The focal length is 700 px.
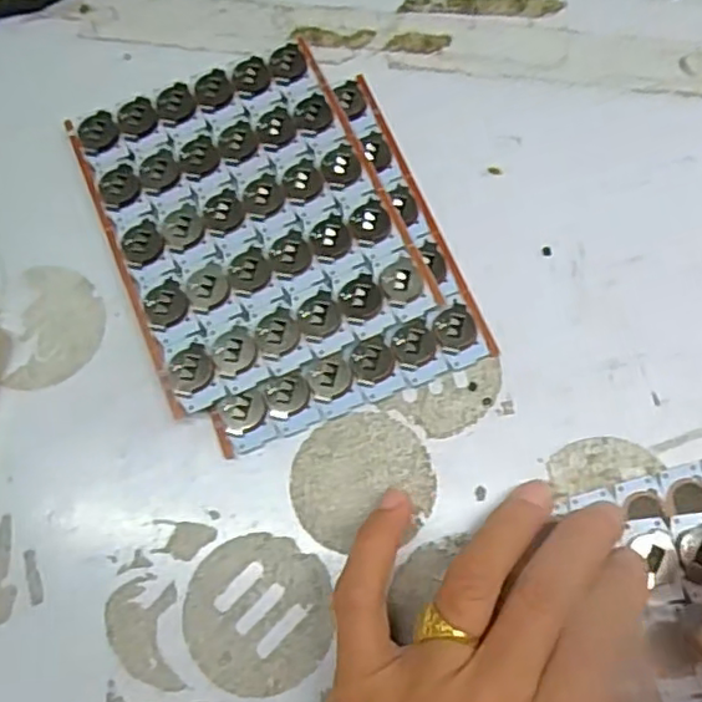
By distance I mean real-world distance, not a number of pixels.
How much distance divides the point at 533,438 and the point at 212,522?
0.421 ft

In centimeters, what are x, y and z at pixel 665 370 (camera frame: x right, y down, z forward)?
(12.7, 0.8, 28.3)

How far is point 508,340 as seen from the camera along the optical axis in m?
0.289

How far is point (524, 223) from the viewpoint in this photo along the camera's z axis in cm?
30.8

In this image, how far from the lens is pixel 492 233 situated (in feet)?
1.005

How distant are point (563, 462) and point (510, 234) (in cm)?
10.1

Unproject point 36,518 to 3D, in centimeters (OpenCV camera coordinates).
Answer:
(-12.0, 6.4, 26.8)

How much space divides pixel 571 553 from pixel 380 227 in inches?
5.85

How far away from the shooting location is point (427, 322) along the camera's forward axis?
0.285m

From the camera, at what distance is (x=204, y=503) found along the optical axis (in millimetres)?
270

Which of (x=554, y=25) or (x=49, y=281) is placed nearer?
(x=49, y=281)

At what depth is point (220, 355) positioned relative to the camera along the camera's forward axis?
27.6cm

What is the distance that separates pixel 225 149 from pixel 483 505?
18.6 centimetres

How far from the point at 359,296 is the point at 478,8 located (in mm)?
174

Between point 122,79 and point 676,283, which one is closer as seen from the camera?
point 676,283

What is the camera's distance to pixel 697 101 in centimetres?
32.8

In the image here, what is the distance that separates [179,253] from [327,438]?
10.0 cm

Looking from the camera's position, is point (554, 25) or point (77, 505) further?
point (554, 25)

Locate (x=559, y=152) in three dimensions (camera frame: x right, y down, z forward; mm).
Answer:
(95, -90, 319)

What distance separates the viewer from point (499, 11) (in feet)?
1.143

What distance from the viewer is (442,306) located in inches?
11.28

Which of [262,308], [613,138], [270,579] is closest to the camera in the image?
[270,579]

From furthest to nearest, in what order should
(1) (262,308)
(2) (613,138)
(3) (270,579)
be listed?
(2) (613,138), (1) (262,308), (3) (270,579)
